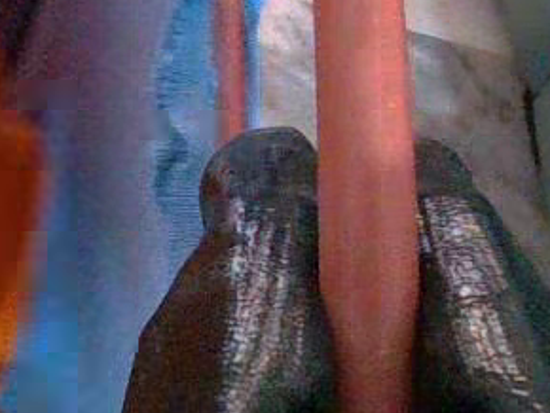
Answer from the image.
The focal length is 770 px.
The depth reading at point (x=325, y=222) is 0.070 metres.
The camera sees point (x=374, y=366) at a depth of 0.066 metres.
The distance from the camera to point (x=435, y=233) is 0.070 metres.
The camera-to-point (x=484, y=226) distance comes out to 0.071 metres.
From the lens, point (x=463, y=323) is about 0.063 metres away.
